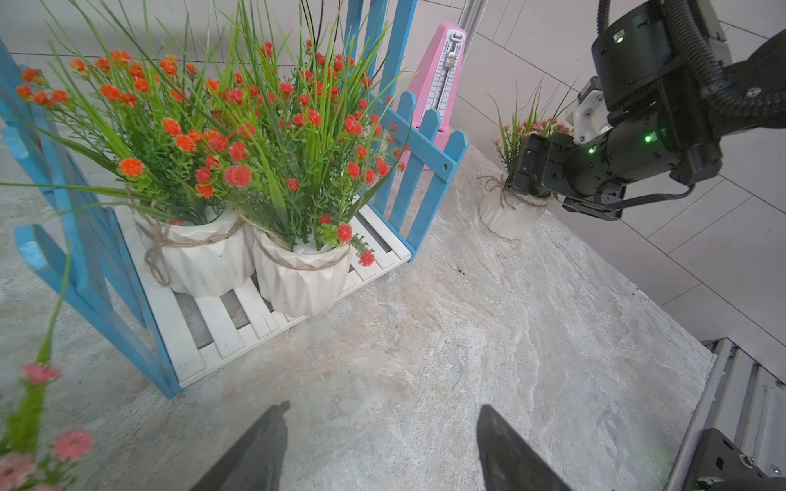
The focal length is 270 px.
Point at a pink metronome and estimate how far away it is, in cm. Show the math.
Position in the image: (435, 82)
Edges: (412, 80), (456, 87)
Size in pixels = √((456 − 412)² + (87 − 80)²) = 45 px
Real size ≈ 7.3 cm
Depth = focal length × real size ÷ size in pixels = 270 × 7.3 ÷ 45 = 43.8 cm
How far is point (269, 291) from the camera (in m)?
0.25
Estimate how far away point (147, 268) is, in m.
0.26
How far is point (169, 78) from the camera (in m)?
0.18
